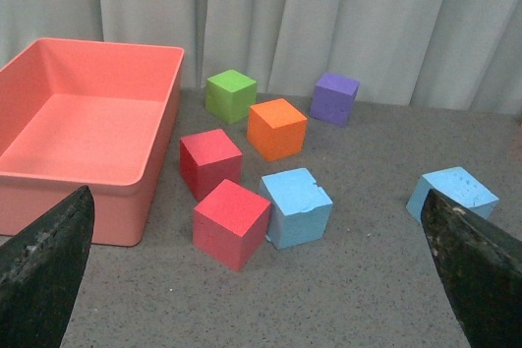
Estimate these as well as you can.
Quick check: width of the purple cube? -> My estimate is 66 millimetres.
From where this photo was taken, how far away is the purple cube? -> That's 629 millimetres.
